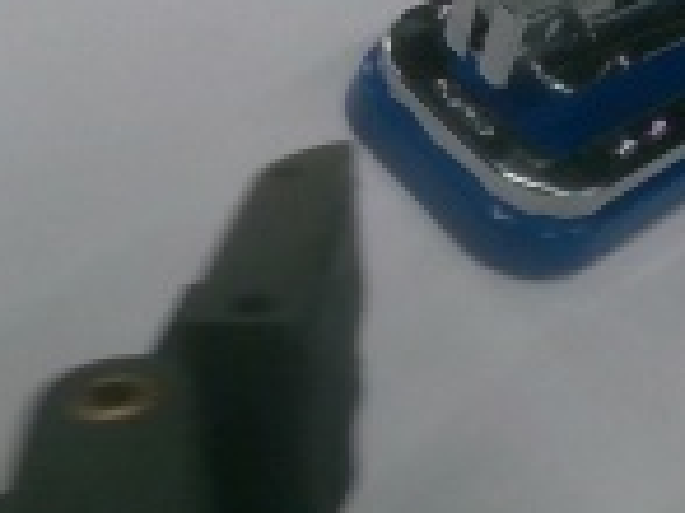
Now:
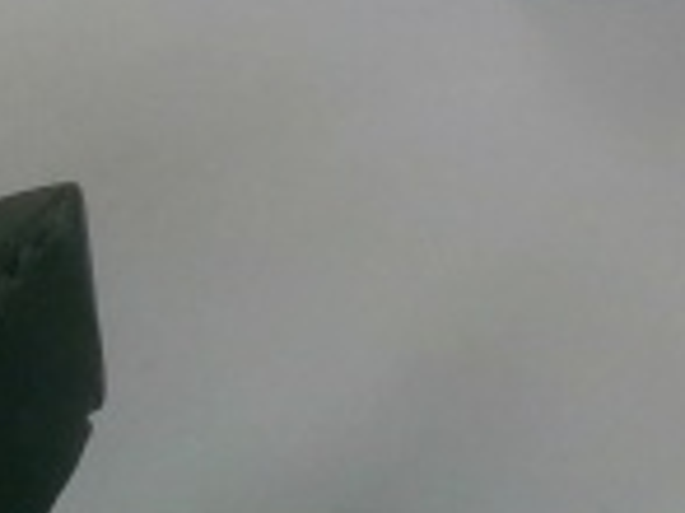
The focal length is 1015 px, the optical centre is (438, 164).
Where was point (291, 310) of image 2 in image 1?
out of view
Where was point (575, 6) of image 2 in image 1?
[612, 324]
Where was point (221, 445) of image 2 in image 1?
out of view
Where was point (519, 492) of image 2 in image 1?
out of view
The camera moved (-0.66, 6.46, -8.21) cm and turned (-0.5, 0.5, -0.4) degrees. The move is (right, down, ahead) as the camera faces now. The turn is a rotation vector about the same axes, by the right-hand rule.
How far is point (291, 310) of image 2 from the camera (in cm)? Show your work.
Match in image 1: out of view, so can't triangulate
Depth ≈ 18.0 cm
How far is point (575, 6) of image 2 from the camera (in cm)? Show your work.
Match in image 1: (612, 324)
Lens distortion: small
With the camera's turn undone = (612, 324) rotated by (0.5, -0.5, 0.4) degrees = (602, 316)
Disparity in y = 316 - 6 = 310 px
Pixels from centre = 316 - 164 = 152 px
Depth = (focal length * move down - pixels from centre * move ahead) / disparity = (1015 * 6.46 - 152 * (-8.21)) / 310 = (6556.9 - (-1247.92)) / 310 = 7804.82 / 310 = 25.2 cm
